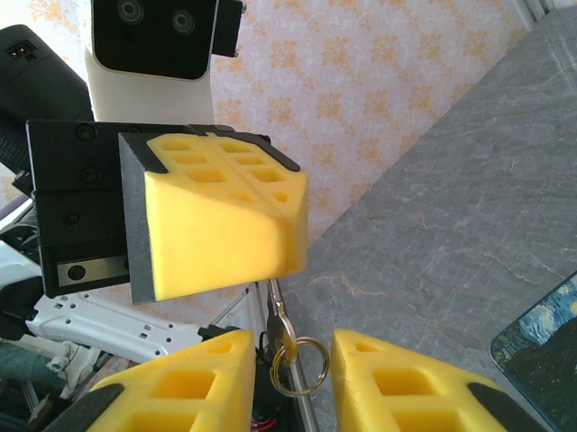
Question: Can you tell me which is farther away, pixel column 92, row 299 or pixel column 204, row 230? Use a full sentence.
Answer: Of pixel column 92, row 299 and pixel column 204, row 230, the more remote from the camera is pixel column 92, row 299.

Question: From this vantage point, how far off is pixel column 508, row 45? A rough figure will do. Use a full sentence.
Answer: The distance between the camera and pixel column 508, row 45 comes out to 0.69 meters.

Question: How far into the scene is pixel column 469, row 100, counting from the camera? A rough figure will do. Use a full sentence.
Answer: Looking through the camera, pixel column 469, row 100 is about 0.63 meters away.

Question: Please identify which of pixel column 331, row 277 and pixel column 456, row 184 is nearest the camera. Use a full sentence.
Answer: Weighing pixel column 331, row 277 against pixel column 456, row 184 for camera distance, the nearer is pixel column 456, row 184.

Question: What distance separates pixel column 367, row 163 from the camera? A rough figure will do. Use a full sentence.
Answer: The distance between the camera and pixel column 367, row 163 comes out to 0.73 meters.

